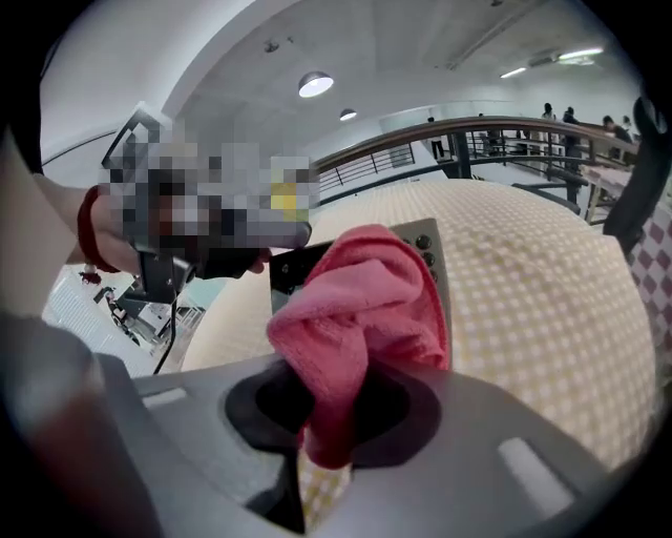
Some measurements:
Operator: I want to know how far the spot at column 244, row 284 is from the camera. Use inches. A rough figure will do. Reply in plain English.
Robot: It's 18 inches away.
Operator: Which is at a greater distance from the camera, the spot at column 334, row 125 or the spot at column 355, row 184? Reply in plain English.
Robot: It would be the spot at column 355, row 184.
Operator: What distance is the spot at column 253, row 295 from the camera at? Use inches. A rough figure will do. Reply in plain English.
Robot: It's roughly 15 inches from the lens.
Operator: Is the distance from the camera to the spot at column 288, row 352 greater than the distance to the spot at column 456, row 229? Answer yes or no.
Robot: No.
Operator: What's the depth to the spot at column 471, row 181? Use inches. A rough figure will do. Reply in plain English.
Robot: The spot at column 471, row 181 sits about 16 inches away.
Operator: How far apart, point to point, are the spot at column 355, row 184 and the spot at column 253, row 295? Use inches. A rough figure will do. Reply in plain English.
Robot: I get 299 inches.
